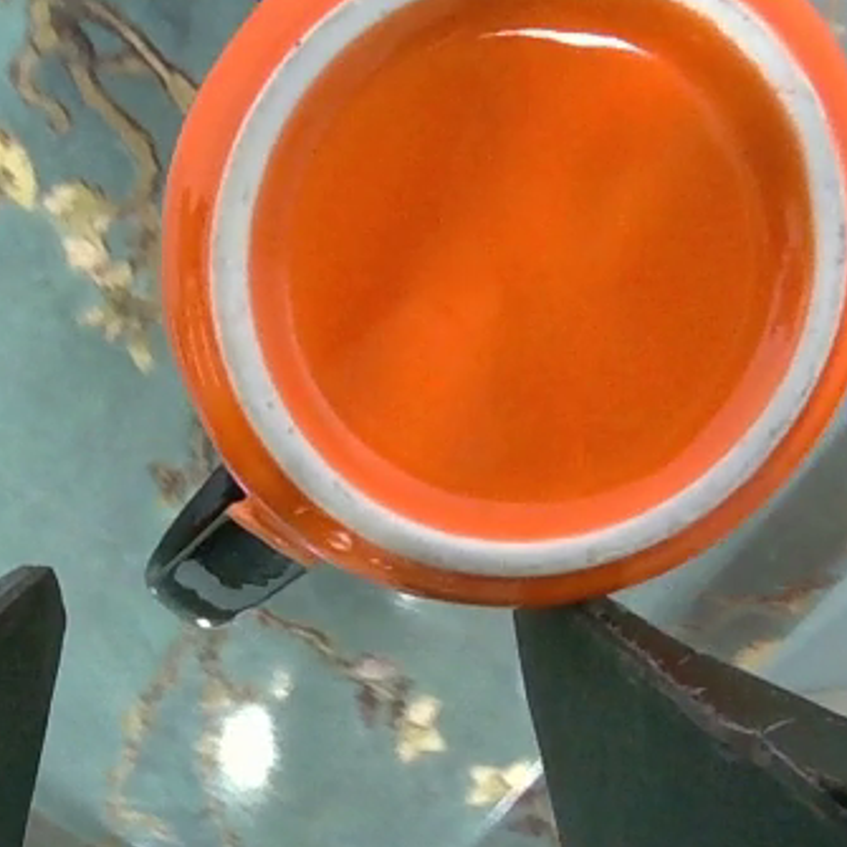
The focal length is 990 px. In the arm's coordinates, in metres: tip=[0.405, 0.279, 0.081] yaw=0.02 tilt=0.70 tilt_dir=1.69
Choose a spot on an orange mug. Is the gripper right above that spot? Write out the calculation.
Orange mug: at (527, 178)
Spot straight below the gripper: (314, 501)
Gap right in the image: about 0.030 m
Gap up in the image: about 0.056 m
Image right, in the arm's axes = (cos(yaw), sin(yaw)) = (cos(0.02), sin(0.02)) = (1.000, 0.020)
Image up, in the arm's axes = (-sin(yaw), cos(yaw)) = (-0.020, 1.000)
Move = gap right * image right + gap up * image up = 0.030 * (1.000, 0.020) + 0.056 * (-0.020, 1.000) = (0.029, 0.057) m
New position = tip + move = (0.405, 0.279) + (0.029, 0.057) = (0.434, 0.336) m
Distance to move = sqrt(0.029^2 + 0.057^2) = 0.064 m
Lined up (within 0.02 m)? 0.064 >= 0.02, so no
